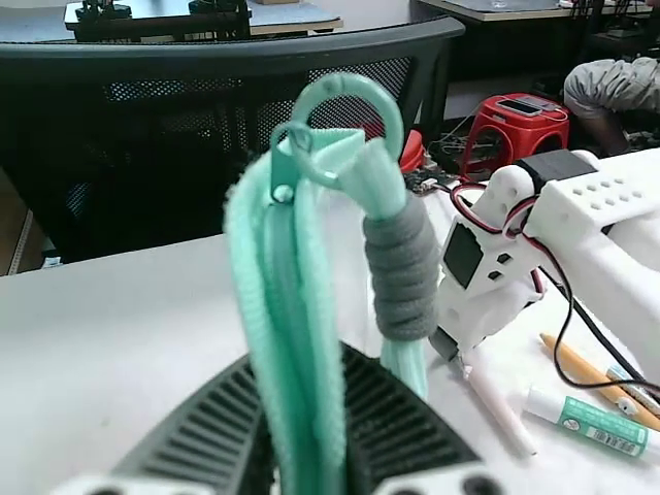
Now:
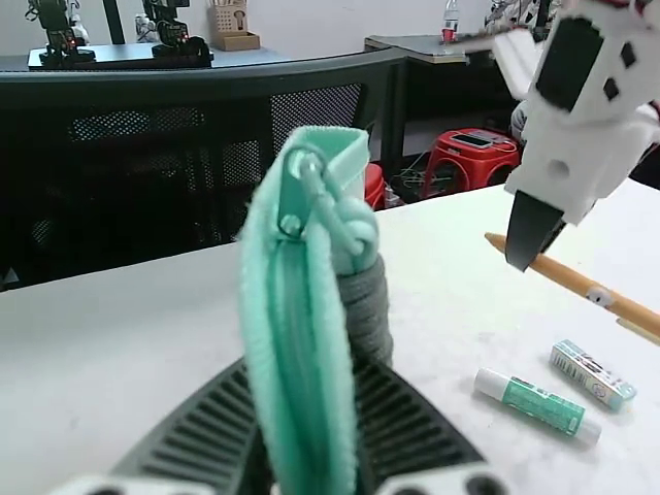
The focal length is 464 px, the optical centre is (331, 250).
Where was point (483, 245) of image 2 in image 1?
hidden
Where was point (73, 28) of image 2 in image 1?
out of view
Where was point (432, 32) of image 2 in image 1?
out of view
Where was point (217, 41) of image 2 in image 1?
out of view
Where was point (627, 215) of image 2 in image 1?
out of view
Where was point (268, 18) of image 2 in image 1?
out of view
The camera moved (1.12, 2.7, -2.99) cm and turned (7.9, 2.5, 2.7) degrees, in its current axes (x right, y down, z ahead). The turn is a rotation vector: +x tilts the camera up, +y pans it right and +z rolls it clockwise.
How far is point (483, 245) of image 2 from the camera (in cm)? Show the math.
In image 1: hidden, so can't triangulate
Depth by eye ≈ 54.6 cm
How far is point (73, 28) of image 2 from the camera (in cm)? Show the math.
In image 1: out of view, so can't triangulate
Depth by eye ≈ 112.1 cm
